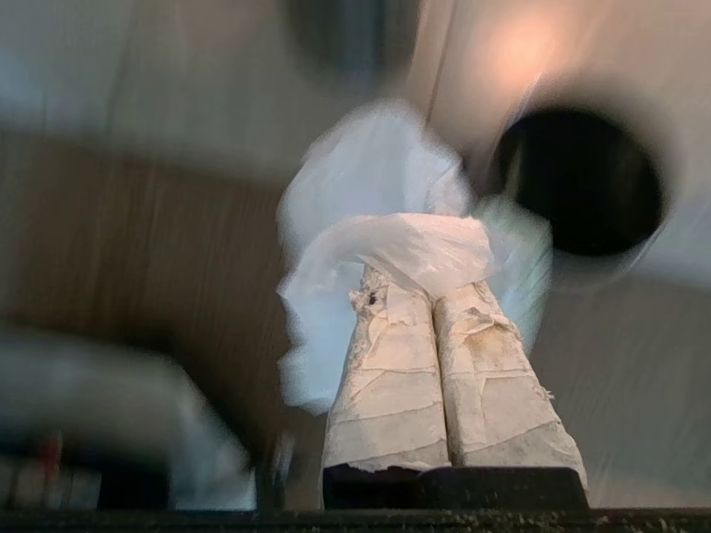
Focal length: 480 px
Tell me the distance between pixel (135, 453) and pixel (586, 61).
A: 36 centimeters B: 92 centimeters C: 58 centimeters
Answer: B
Tell me the distance between pixel (103, 457) and pixel (387, 95).
A: 47 centimeters B: 68 centimeters
Answer: B
Tell me the distance between pixel (112, 396) and pixel (111, 64).
A: 59 centimeters B: 35 centimeters
Answer: A
What's the camera depth reading for pixel (387, 95)?
A: 173 centimeters B: 83 centimeters C: 40 centimeters
Answer: B
Is pixel (111, 64) less than 200 centimeters away from where the picture was taken?
A: Yes B: No
Answer: A
Which object lies further away from the lens, pixel (112, 396) or pixel (586, 61)?
A: pixel (586, 61) B: pixel (112, 396)
Answer: A
Which of these is closer to the viewer: pixel (641, 280) or pixel (103, 457)?
A: pixel (641, 280) B: pixel (103, 457)
Answer: B
Does pixel (135, 453) sit beyond the 100 centimeters mark from the camera?
A: Yes B: No
Answer: B
